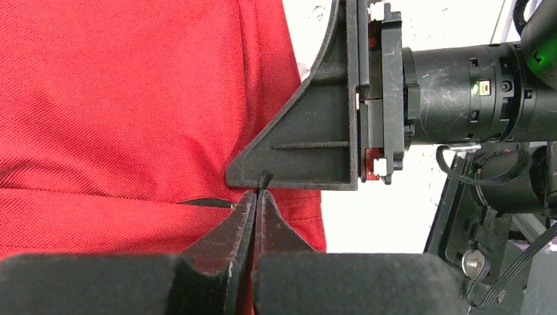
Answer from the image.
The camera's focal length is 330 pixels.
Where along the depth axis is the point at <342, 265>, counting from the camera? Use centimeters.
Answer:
That's 3.4 cm.
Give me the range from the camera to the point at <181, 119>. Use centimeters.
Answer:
20.5 cm, roughly.
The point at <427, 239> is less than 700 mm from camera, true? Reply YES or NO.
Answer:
YES.
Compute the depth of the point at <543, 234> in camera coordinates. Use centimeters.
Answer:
Somewhere near 28.2 cm.
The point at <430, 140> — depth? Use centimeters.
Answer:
That's 18.5 cm.
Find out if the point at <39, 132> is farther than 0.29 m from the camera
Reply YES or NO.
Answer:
NO.
